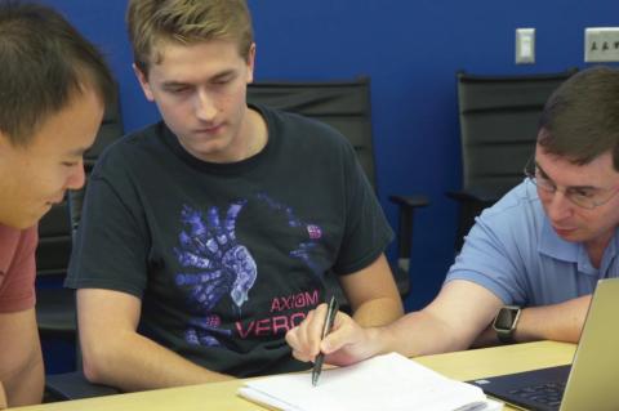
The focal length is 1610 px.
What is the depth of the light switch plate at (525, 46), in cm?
517.5
